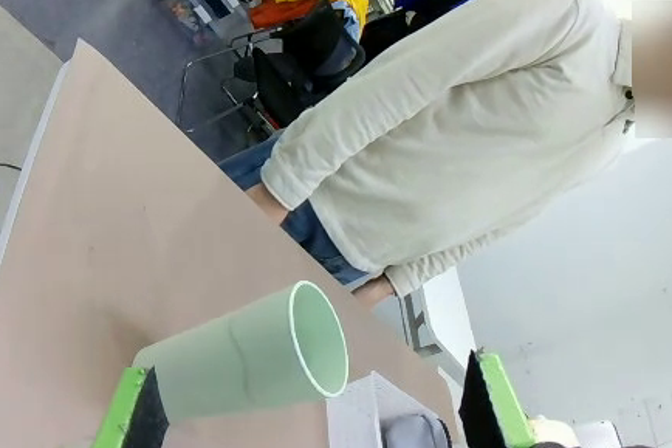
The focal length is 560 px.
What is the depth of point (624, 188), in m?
2.764
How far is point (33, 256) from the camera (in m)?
0.393
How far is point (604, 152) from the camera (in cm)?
78.1
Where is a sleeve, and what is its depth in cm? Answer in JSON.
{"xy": [514, 27], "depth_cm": 66.7}
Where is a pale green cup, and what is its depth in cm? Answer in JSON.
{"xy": [274, 352], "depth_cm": 37.0}
